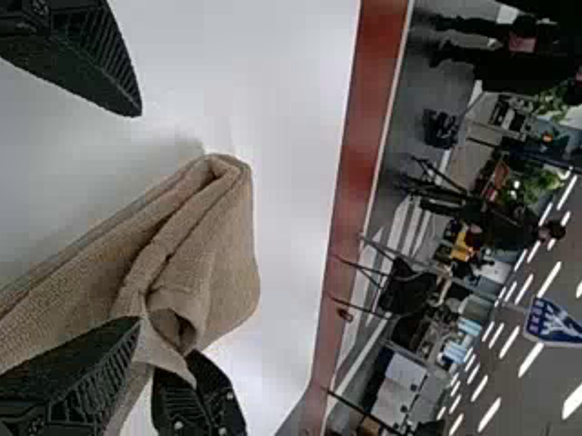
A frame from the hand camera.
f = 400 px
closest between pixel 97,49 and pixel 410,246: pixel 97,49
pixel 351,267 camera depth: 3.82 m
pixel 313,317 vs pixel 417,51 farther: pixel 417,51
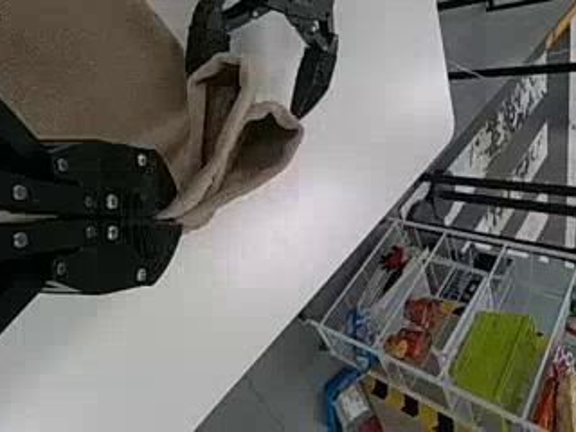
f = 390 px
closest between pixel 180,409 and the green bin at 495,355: pixel 180,409
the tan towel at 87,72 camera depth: 0.32 m
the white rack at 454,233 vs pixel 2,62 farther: the white rack at 454,233
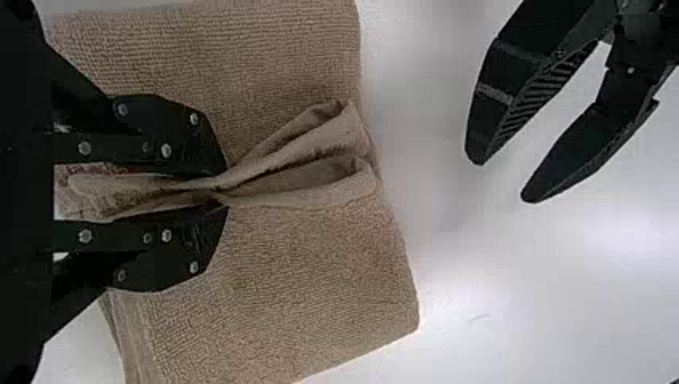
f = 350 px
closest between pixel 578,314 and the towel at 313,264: the towel at 313,264
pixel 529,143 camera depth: 0.31 m
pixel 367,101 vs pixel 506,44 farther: pixel 367,101
